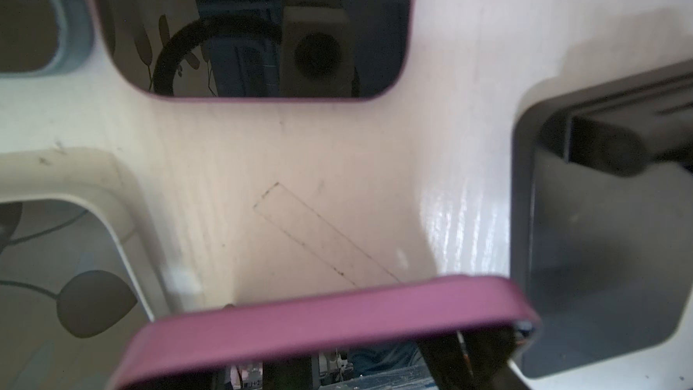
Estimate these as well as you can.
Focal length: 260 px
Question: What left-right shift would put the TCP in line with the purple phone? Round it. Use a full sentence.
Answer: The TCP must translate sideways to align with the purple phone, by 3 cm to the right.

